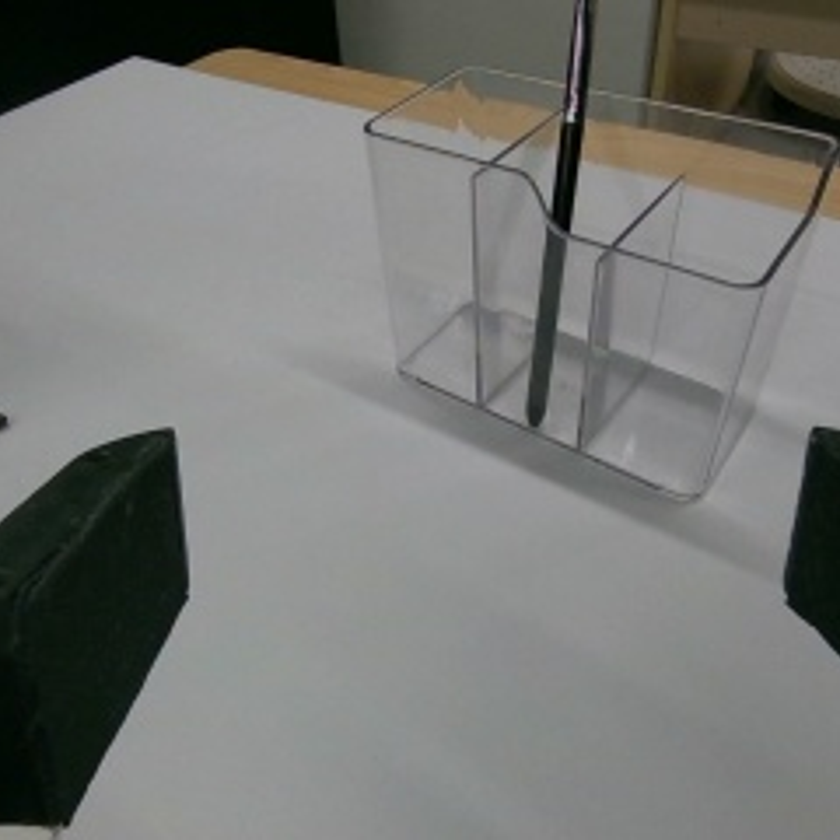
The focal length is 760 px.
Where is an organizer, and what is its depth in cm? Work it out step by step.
Location: (701, 187)
Opposite edges: (508, 417), (618, 96)
Apparent size = sqrt((618 - 508)**2 + (417 - 96)**2) = 339 px
True size ~ 11.2 cm
Distance from the camera = focal length * true size / apparent size = 760 * 11.2 / 339 = 25.1 cm
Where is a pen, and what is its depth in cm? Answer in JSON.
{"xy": [575, 78], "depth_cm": 23.8}
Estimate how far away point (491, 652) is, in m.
0.217
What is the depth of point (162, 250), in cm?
39.0
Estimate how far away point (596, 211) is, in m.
0.267
